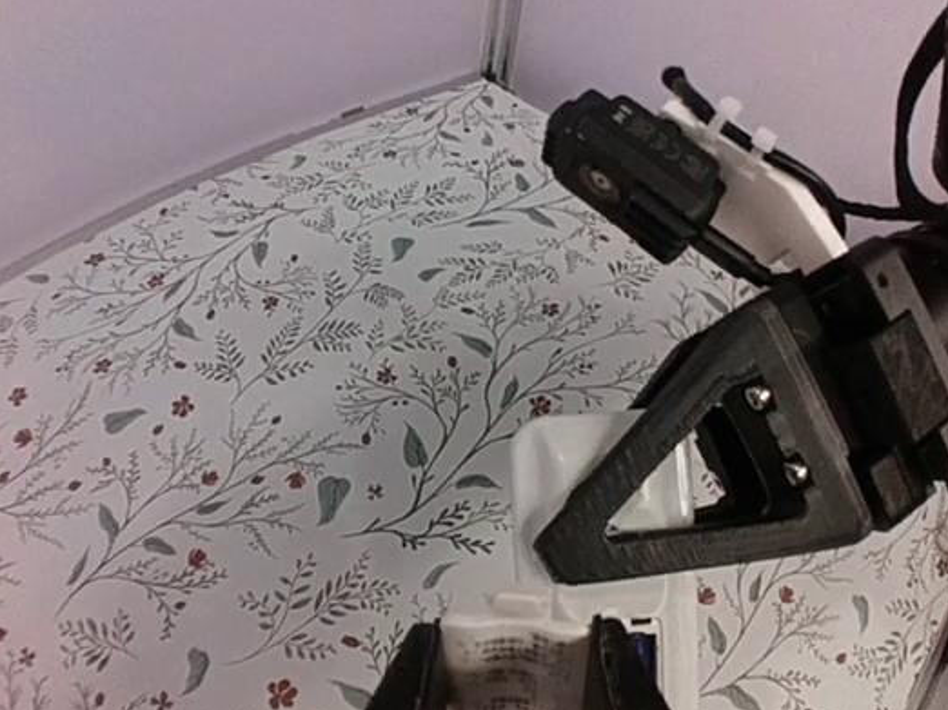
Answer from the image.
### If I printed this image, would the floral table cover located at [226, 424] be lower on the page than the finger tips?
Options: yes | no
no

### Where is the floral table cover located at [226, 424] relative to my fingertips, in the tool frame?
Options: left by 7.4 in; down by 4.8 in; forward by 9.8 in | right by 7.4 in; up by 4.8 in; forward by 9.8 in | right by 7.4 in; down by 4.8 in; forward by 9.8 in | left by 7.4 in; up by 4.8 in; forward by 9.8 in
left by 7.4 in; down by 4.8 in; forward by 9.8 in

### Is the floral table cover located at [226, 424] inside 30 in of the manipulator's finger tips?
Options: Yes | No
Yes

